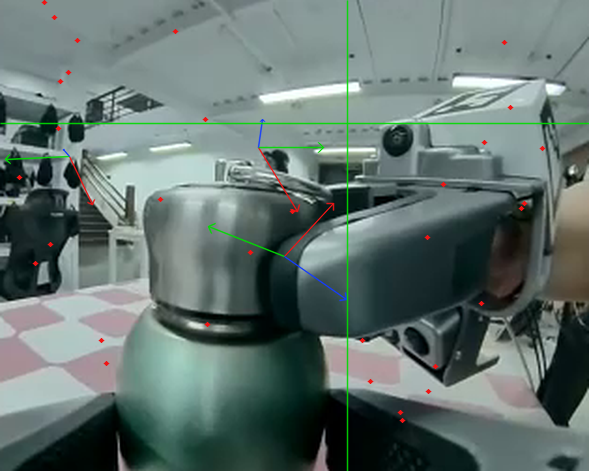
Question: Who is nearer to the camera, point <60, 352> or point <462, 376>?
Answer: Point <462, 376>

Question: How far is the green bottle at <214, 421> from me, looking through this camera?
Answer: About 0.067m

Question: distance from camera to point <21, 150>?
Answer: About 1.416m

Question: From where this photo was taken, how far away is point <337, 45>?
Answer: About 2.848m

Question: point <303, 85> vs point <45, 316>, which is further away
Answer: Point <303, 85>

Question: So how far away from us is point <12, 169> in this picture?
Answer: About 1.351m

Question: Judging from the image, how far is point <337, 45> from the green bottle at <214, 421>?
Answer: About 3.524m

